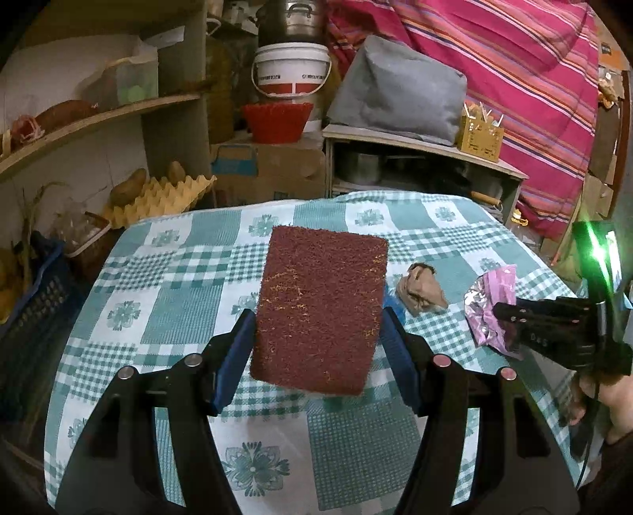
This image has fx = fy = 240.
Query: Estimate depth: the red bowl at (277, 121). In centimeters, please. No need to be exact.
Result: 65
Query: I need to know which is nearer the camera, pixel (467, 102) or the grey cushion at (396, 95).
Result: grey cushion at (396, 95)
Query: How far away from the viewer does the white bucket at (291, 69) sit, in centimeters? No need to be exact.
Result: 70
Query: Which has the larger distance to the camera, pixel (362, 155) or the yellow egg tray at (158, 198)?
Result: pixel (362, 155)
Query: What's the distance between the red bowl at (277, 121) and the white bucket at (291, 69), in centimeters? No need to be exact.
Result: 28
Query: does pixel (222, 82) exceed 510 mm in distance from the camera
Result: yes
